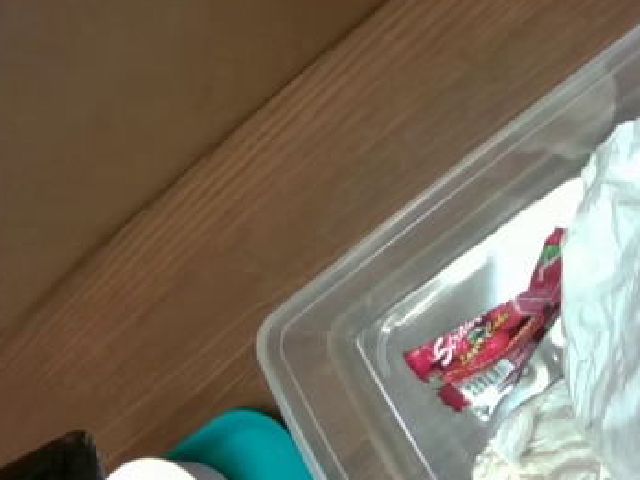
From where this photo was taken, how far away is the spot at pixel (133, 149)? It's about 45.2 centimeters away.
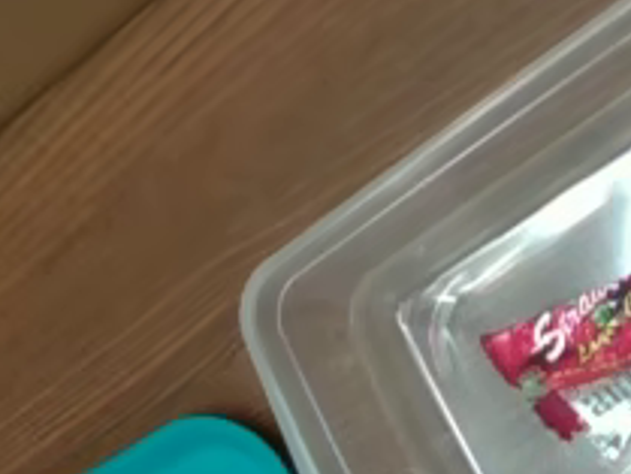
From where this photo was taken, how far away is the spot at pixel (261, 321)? It's about 31.4 centimeters away.
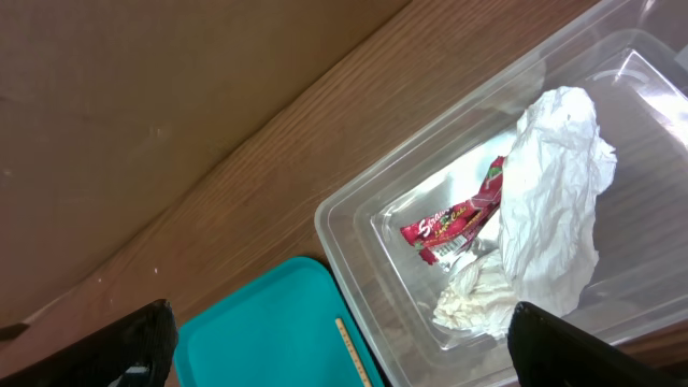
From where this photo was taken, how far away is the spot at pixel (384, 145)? It's about 40.5 centimeters away.
